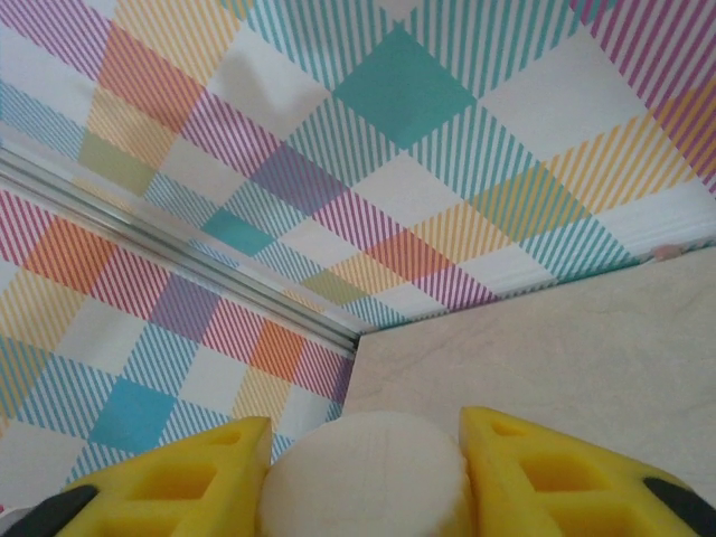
deeper object, pixel (160, 256) vs pixel (115, 179):
pixel (160, 256)
pixel (36, 283) depth (from camera) (inches):
23.0
point-to-point distance pixel (115, 179)–pixel (486, 40) (inches):
19.6
pixel (486, 40) depth value (inches):
12.3
pixel (24, 56) z distance from camera (inches):
17.0
depth reading for pixel (405, 92) (inches):
14.3
distance camera to pixel (276, 112) (inches):
16.4
estimated 3D distance, pixel (276, 112) to pixel (160, 256) (inches):
14.9
